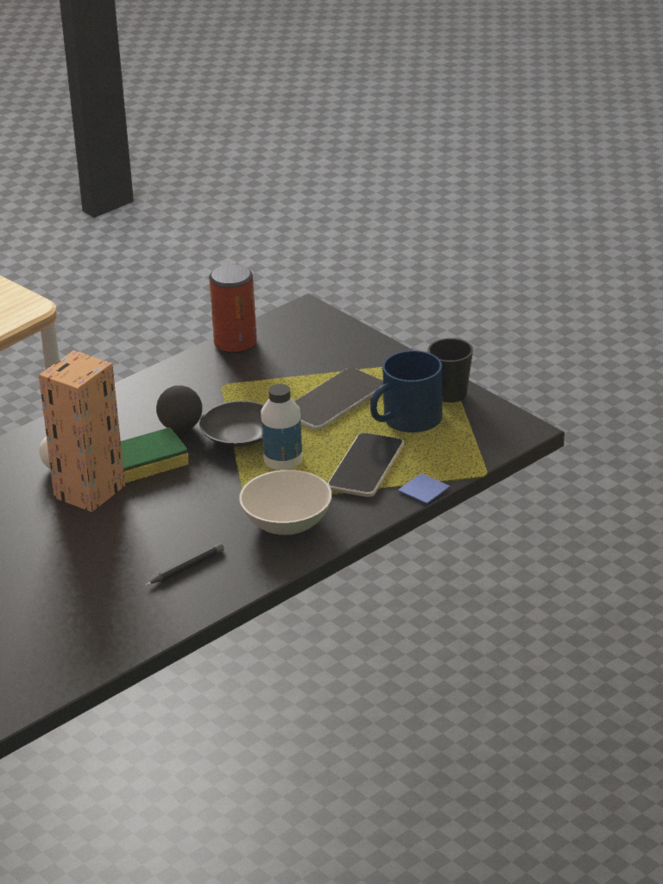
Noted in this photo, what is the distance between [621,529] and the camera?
13.916 feet

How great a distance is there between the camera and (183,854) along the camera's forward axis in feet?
11.67

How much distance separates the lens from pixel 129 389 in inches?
131.85

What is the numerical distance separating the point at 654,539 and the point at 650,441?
1.094 ft

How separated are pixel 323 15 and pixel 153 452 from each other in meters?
3.42

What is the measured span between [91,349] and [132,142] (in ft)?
3.33

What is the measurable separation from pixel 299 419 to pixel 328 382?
0.21 meters

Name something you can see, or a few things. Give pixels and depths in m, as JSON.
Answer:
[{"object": "bowl", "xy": [233, 423], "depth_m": 3.251}, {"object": "bottle", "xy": [281, 429], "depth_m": 3.116}]

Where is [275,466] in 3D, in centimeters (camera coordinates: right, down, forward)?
(-7.8, 3.4, 315.3)

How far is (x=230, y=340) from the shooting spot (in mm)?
3409

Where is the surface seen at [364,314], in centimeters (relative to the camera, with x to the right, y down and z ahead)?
(7.3, -28.0, 494.4)

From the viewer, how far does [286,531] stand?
2992mm

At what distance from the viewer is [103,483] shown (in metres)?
3.09

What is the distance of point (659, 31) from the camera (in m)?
6.17

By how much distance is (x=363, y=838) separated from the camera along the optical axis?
357.2cm

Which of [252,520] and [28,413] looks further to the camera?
[28,413]

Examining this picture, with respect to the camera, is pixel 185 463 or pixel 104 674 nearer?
pixel 104 674

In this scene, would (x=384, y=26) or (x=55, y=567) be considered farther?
(x=384, y=26)
